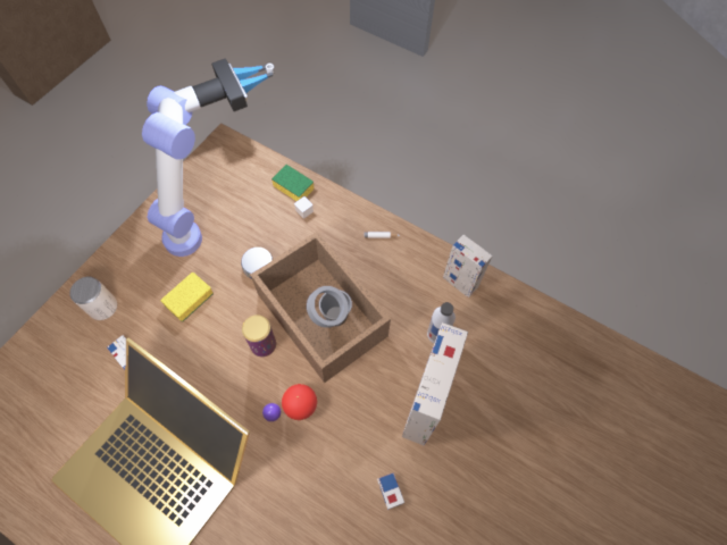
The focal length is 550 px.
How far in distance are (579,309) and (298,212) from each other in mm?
1363

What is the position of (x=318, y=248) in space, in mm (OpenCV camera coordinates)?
(-116, -63, 1430)

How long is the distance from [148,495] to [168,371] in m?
0.298

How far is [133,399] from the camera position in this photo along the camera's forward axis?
1295 mm

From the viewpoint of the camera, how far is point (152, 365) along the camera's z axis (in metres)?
1.172

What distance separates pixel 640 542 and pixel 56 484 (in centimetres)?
128.8

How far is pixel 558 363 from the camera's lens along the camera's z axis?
1.378 m

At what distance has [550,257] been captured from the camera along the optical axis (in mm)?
2427

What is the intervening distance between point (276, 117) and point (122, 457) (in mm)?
1936

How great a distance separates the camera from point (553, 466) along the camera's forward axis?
1.267 m

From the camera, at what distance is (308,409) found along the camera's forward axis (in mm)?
1257

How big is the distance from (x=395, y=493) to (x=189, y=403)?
0.489 meters

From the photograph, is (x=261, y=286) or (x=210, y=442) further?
(x=261, y=286)

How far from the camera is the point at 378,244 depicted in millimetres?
1527

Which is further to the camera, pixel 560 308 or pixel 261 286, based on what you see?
pixel 560 308

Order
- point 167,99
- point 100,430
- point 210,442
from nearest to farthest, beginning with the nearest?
point 210,442 → point 100,430 → point 167,99

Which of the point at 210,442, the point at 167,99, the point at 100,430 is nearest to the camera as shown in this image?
the point at 210,442

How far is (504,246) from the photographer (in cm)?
244.8

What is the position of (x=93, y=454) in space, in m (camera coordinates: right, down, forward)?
(-0.613, 0.414, 1.256)

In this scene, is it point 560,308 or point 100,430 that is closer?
point 100,430

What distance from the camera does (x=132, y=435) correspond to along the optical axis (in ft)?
4.183

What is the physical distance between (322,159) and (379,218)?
1.184m

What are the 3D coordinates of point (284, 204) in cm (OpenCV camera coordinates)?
(-22.6, -19.4, 158.3)
